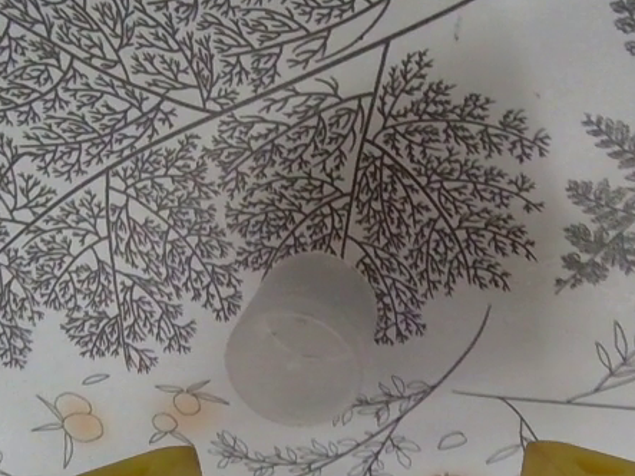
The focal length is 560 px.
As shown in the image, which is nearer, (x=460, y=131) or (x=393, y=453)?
(x=460, y=131)

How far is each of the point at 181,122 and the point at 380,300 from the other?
0.05 meters

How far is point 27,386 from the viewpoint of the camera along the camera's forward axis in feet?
0.47

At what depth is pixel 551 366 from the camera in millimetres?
114

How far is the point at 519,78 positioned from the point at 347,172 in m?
0.04

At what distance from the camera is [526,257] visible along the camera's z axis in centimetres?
10.7

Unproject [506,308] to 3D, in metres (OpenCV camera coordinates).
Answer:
(0.039, 0.014, 0.111)

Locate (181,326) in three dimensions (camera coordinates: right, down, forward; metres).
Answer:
(-0.030, 0.020, 0.127)

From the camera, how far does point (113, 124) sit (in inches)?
4.46

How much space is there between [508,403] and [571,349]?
0.02m

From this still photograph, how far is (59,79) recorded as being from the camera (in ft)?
0.37

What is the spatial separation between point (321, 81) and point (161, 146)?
3.5cm

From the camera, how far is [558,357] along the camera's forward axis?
0.371 feet

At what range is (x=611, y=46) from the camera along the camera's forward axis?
0.09 m

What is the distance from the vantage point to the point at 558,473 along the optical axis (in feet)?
0.25

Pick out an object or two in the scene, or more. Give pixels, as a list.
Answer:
- cap (301,339)

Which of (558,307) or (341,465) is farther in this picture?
(341,465)
